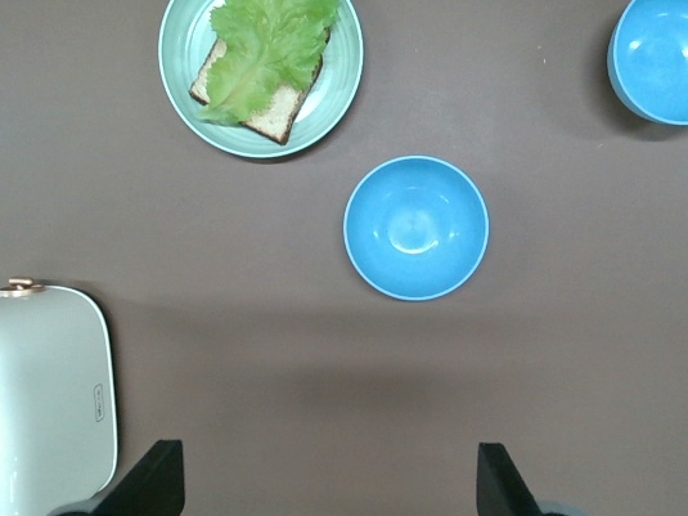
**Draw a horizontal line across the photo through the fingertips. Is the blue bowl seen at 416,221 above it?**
yes

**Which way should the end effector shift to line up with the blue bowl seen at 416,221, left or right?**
right

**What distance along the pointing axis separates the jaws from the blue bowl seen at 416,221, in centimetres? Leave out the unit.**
35.2

